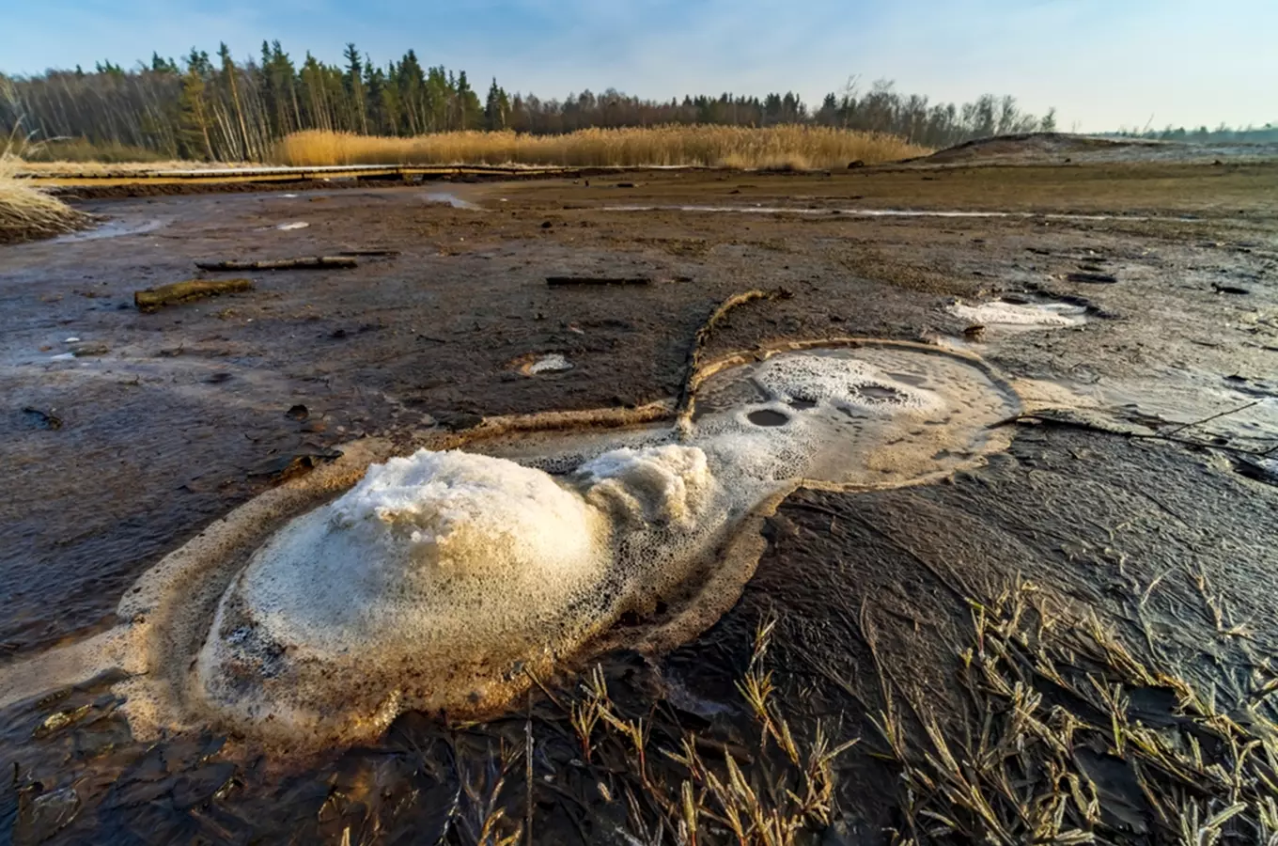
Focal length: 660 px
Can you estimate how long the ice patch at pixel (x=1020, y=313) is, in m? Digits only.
0.68
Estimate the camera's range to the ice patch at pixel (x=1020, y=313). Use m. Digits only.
3.32
